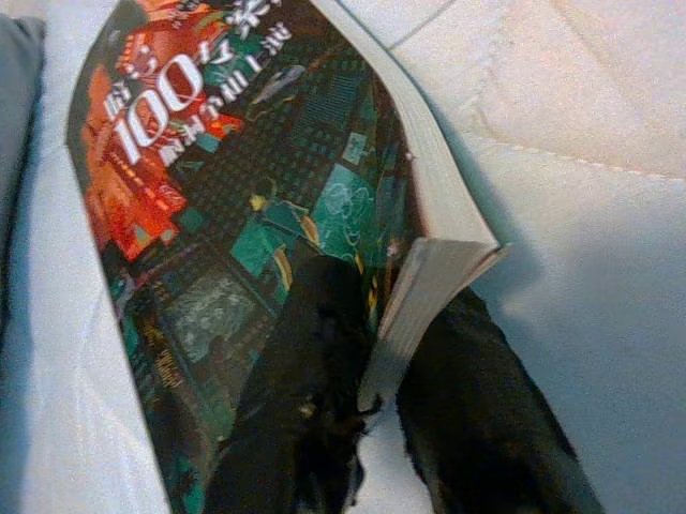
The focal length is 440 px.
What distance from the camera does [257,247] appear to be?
124 millimetres

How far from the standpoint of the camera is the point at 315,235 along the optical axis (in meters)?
0.113

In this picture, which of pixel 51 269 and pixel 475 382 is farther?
pixel 51 269

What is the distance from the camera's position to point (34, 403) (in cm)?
21.8

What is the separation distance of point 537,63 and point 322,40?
5.9cm

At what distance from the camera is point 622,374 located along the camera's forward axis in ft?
0.280

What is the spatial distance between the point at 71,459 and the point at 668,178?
0.235 metres

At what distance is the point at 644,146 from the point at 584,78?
0.020m

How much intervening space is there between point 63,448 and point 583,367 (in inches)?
8.42

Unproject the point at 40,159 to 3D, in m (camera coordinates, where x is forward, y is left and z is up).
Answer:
(0.266, 0.182, 0.057)

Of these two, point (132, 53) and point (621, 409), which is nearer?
point (621, 409)

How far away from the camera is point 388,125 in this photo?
109 millimetres

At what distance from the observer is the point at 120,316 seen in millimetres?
166

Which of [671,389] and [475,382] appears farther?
[671,389]

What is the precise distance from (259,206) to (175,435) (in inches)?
2.96

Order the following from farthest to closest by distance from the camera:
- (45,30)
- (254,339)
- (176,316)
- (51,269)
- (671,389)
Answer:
(45,30) > (51,269) > (176,316) > (254,339) > (671,389)

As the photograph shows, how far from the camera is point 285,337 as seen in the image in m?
0.068

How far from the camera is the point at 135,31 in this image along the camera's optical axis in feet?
0.602

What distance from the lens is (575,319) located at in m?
0.090

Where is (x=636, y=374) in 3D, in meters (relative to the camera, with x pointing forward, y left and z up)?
(0.084, -0.058, -0.024)

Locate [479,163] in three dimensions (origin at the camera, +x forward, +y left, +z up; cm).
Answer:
(10.5, -3.4, 2.2)

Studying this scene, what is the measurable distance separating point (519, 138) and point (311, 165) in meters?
0.053

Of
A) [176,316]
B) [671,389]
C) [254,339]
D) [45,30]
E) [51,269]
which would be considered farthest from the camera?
[45,30]
